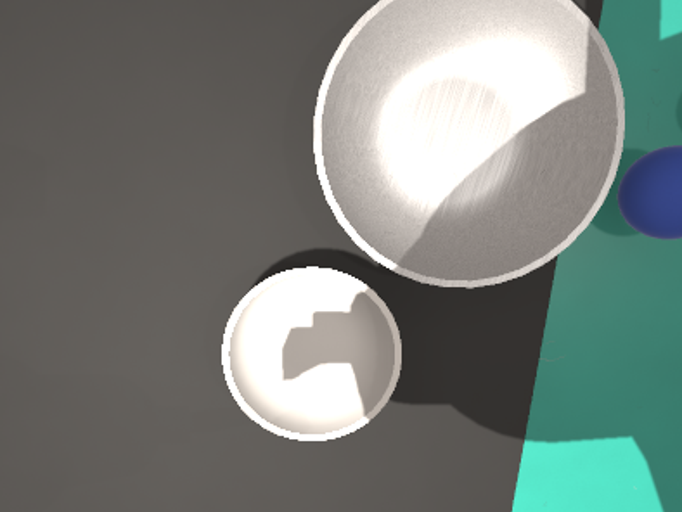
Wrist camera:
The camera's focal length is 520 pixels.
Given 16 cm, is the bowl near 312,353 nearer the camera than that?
no
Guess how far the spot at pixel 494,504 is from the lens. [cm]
26.5 cm, roughly.
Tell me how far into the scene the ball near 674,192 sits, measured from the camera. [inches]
8.5 in or so.
